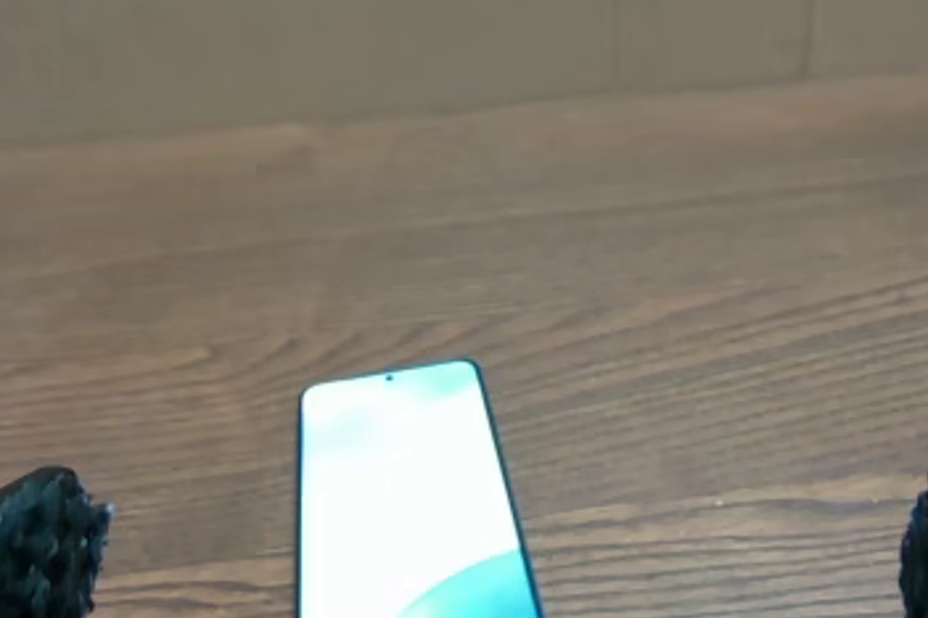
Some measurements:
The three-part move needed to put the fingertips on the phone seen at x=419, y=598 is 2.8 cm to the left, 15.2 cm down and 11.5 cm forward.
